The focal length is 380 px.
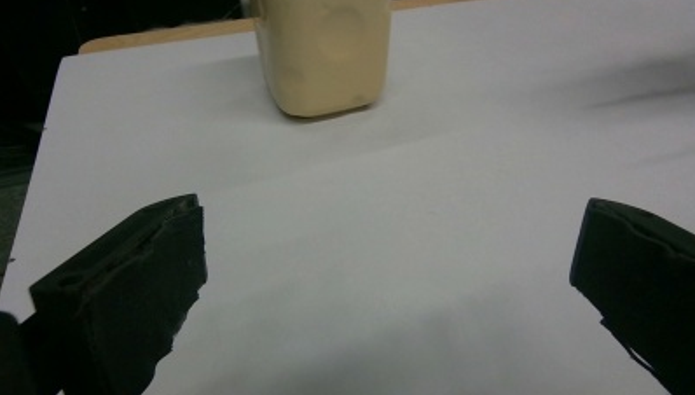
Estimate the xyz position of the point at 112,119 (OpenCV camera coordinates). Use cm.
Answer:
(-17.5, -5.8, 28.4)

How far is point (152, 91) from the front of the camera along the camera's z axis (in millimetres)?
313

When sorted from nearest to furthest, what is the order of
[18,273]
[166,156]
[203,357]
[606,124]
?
1. [203,357]
2. [18,273]
3. [166,156]
4. [606,124]

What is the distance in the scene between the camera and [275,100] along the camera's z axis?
0.28 m

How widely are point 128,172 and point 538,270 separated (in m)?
0.25

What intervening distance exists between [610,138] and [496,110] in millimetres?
81

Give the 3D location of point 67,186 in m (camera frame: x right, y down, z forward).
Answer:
(-0.171, -0.007, 0.232)

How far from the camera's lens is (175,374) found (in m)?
0.15

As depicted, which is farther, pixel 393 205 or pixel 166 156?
pixel 166 156

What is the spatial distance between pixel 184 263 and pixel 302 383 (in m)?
0.09

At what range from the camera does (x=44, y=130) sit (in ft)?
0.90

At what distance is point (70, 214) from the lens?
0.21 metres

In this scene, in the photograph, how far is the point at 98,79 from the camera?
0.33 meters

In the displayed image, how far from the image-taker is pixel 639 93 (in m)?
0.32

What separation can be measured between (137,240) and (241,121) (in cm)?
22.5

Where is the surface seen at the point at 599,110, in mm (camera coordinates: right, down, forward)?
(200, -69, 296)

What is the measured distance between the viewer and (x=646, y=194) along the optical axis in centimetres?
22.8

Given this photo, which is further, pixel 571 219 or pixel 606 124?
pixel 606 124

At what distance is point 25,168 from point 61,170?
1.29 metres

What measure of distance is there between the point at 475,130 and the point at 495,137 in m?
0.01

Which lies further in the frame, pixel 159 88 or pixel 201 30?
pixel 201 30

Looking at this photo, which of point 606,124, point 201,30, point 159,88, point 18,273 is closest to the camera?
point 18,273

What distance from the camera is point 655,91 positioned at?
0.32 m
